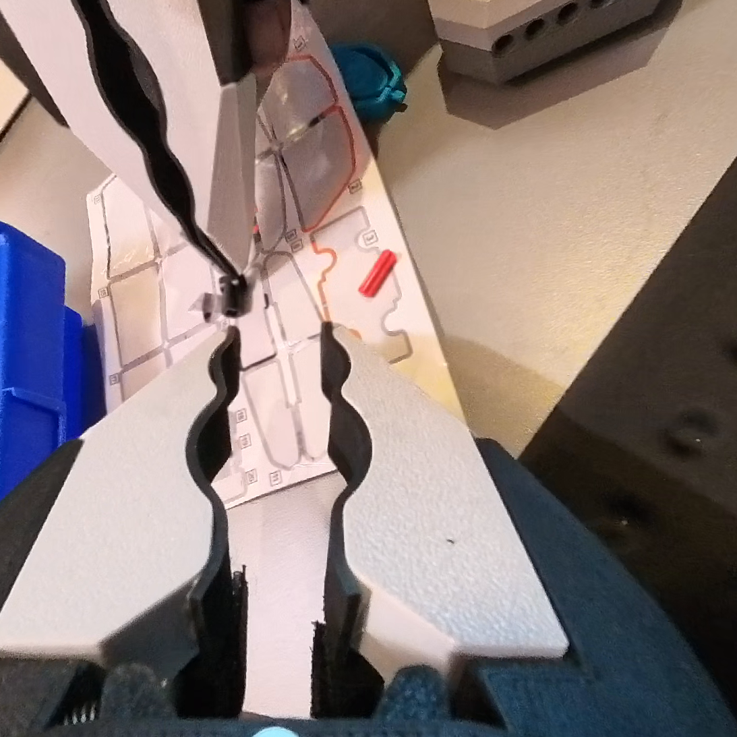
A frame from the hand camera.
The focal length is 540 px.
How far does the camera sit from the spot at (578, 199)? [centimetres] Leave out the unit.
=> 16.4
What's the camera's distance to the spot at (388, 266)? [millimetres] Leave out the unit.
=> 175
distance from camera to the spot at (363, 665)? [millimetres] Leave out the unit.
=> 132
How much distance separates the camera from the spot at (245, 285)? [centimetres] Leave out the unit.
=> 19.3
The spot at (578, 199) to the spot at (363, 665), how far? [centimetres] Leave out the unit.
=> 13.7
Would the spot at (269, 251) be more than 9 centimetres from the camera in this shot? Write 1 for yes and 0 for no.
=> 1
